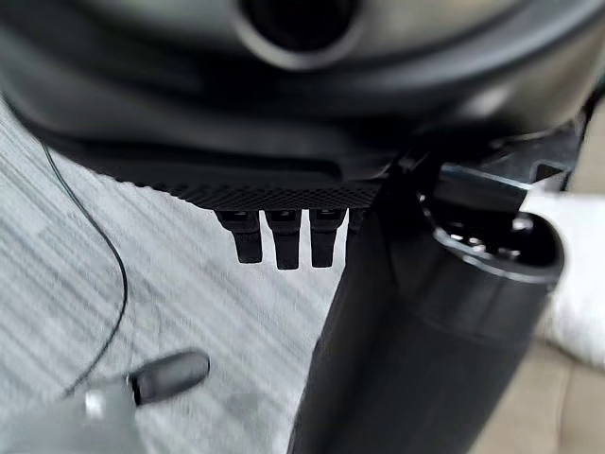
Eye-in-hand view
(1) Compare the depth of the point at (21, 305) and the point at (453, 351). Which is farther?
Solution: the point at (21, 305)
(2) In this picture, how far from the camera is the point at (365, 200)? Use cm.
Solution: ~8.6 cm
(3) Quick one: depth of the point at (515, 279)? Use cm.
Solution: ~5.5 cm
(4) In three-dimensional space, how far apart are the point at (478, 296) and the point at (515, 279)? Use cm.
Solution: ~0.7 cm
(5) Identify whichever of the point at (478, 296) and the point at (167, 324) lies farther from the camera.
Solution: the point at (167, 324)
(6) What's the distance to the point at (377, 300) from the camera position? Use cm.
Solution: ~7.3 cm
